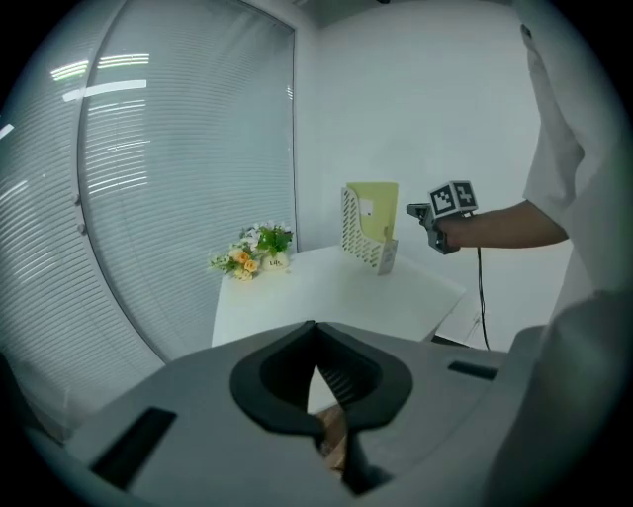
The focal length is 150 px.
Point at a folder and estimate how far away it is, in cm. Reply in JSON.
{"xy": [377, 198], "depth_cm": 49.6}
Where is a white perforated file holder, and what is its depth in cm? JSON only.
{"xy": [379, 255], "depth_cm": 51.5}
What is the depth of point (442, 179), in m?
0.64
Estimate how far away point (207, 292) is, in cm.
68.2
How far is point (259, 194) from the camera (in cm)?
79.3
